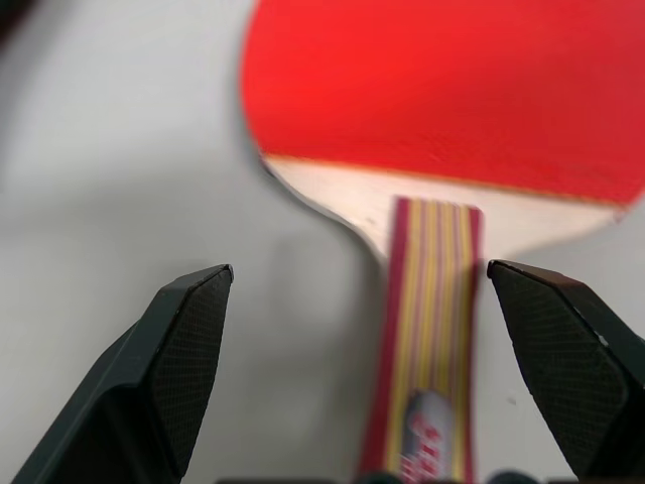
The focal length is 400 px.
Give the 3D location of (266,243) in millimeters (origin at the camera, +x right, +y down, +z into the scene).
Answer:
(-17, 0, 136)

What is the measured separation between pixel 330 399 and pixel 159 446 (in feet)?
0.193

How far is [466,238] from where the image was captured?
0.375 feet

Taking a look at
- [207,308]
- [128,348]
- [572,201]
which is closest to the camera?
[128,348]

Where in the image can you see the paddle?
(433,112)

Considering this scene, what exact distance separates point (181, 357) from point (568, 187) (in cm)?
12.4

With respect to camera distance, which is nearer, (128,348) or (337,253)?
(128,348)

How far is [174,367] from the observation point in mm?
68

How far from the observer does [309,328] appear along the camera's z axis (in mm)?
124

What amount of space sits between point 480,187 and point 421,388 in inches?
2.61

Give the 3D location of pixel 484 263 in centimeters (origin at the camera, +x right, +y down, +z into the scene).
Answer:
(4.9, 0.6, 11.5)

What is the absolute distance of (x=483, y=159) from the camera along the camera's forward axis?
0.426 feet

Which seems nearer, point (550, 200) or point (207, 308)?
point (207, 308)

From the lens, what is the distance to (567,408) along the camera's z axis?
0.072 meters

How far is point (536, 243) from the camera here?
12.1cm

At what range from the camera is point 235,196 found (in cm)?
14.4

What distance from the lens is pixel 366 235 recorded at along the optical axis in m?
0.121

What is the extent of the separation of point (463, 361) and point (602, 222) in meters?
0.066
